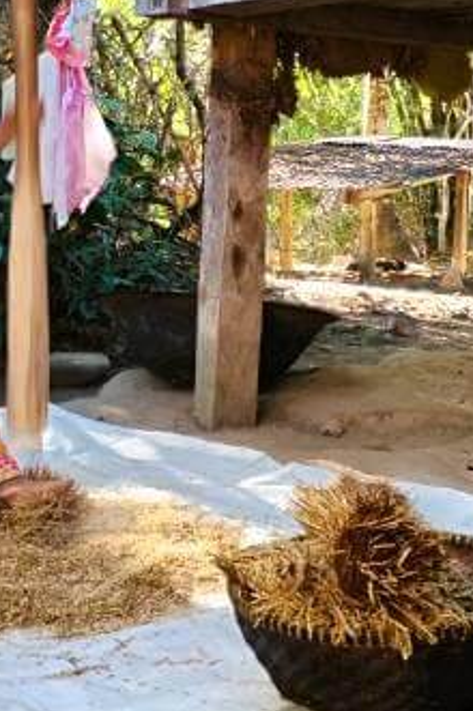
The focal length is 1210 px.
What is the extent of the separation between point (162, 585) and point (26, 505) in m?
0.54

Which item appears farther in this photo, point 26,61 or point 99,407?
point 99,407

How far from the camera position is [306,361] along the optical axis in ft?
21.2

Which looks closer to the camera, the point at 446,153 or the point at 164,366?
the point at 164,366

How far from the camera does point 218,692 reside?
2435 millimetres

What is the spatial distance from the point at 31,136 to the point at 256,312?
1550 millimetres

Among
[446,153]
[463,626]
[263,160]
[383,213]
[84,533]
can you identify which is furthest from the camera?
[383,213]

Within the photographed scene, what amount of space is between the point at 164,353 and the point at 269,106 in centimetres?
119

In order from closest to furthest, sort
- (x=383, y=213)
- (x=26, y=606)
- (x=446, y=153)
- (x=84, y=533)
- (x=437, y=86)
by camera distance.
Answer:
(x=26, y=606) < (x=84, y=533) < (x=437, y=86) < (x=446, y=153) < (x=383, y=213)

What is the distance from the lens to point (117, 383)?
5298mm

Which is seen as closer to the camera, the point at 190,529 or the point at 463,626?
the point at 463,626

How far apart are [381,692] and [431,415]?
2685 millimetres

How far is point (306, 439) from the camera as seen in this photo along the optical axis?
15.0ft

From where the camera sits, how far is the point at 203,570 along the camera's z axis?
309 centimetres

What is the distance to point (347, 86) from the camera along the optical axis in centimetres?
1594

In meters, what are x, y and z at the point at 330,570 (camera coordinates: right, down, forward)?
(0.16, 0.38, 2.28)

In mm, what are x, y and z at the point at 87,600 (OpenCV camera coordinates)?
(-344, 553, 2827)

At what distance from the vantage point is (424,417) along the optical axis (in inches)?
188

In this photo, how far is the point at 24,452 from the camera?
145 inches

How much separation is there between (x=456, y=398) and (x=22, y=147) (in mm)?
2344

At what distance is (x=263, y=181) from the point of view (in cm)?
467

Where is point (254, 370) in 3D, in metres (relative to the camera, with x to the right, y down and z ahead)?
(0.07, 0.05, 4.77)

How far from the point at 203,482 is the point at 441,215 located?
31.3 feet
